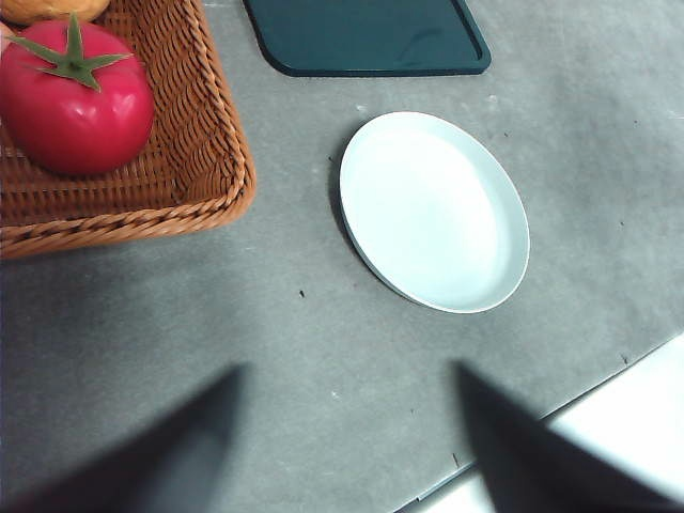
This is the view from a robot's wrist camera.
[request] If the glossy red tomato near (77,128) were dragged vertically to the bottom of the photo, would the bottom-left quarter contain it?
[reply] yes
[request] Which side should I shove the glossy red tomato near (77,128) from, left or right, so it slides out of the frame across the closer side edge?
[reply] right
